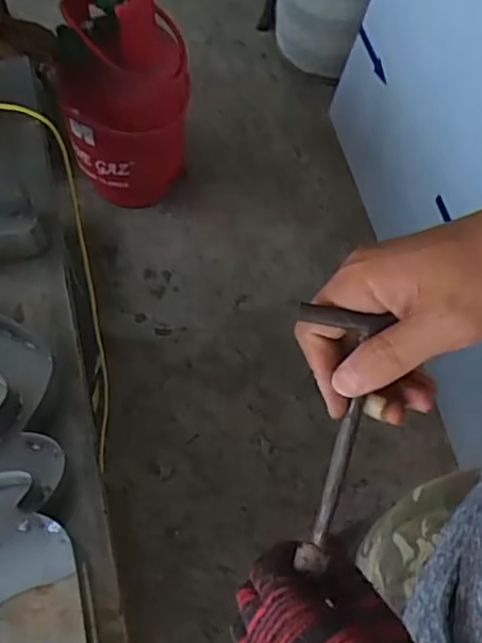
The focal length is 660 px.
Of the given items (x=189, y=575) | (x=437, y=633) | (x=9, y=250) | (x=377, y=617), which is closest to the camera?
(x=377, y=617)

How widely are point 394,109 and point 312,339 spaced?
1.613 metres

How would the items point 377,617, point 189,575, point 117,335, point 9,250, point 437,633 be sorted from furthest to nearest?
1. point 117,335
2. point 189,575
3. point 9,250
4. point 437,633
5. point 377,617

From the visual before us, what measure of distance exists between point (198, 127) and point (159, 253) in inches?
15.40

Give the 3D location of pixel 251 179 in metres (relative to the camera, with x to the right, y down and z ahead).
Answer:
(0.029, -0.409, 1.948)

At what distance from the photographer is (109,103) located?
143.6 centimetres

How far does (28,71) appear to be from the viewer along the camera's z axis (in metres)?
1.008

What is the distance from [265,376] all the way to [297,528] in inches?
14.83

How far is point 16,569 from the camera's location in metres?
0.627

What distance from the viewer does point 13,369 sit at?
730 mm

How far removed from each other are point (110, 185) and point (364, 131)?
2.284 ft

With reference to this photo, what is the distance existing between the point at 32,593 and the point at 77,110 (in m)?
1.106

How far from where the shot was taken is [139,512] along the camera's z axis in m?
1.416

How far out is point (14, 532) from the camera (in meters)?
0.642

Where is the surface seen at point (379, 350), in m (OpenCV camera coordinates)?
(0.066, 0.014, 0.319)

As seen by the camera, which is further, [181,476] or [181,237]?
[181,237]

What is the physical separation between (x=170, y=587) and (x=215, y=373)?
0.515 metres

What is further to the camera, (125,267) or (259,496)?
(125,267)

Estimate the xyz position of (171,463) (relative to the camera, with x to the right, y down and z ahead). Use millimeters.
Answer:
(-159, 328, 1486)

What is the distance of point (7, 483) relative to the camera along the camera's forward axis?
0.658 meters

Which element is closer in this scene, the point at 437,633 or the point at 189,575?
the point at 437,633

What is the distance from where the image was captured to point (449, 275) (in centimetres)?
31.1

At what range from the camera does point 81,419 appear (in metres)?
0.724
